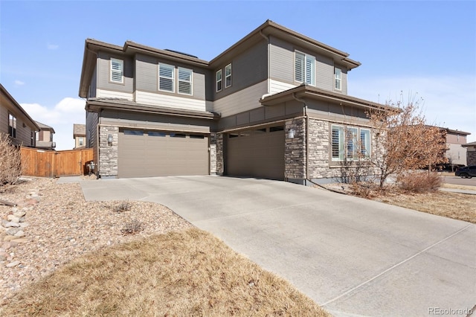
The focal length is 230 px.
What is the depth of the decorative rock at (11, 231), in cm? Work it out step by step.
Edges: (4, 230), (18, 231)
Real size ≈ 27.7 cm
Size in pixels = √((18 - 4)² + (231 - 230)²) = 14 px
Depth = focal length × real size / size in pixels = 230 × 27.7 / 14 = 455.1 cm
